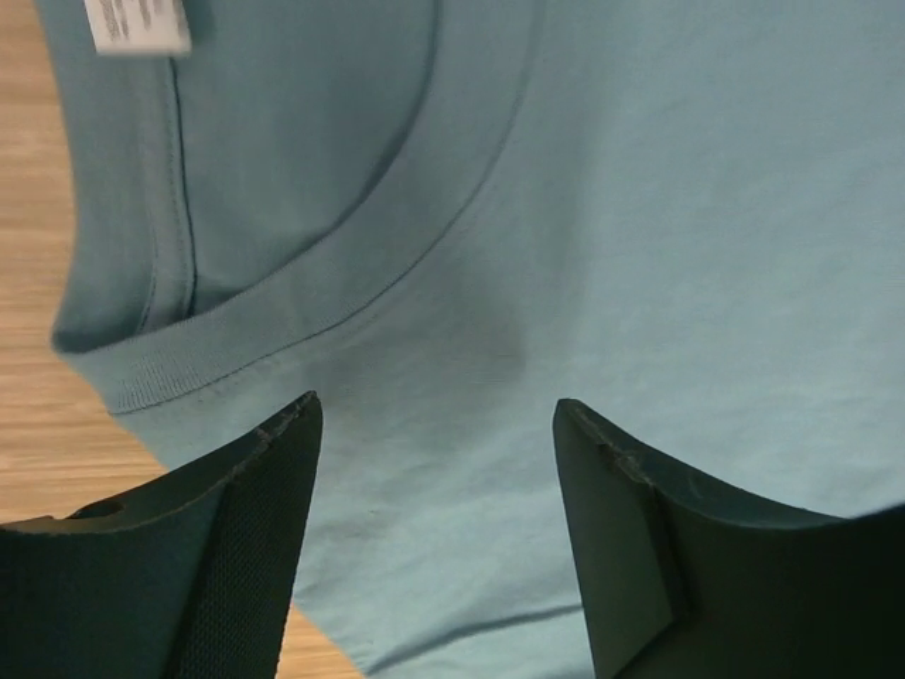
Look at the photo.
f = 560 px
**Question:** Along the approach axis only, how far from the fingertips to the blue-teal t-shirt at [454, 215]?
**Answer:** Around 4.1 cm.

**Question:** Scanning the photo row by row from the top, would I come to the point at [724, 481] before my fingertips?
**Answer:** No.

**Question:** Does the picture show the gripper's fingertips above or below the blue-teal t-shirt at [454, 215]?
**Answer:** Below.

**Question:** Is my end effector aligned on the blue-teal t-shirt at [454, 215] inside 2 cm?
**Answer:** No.

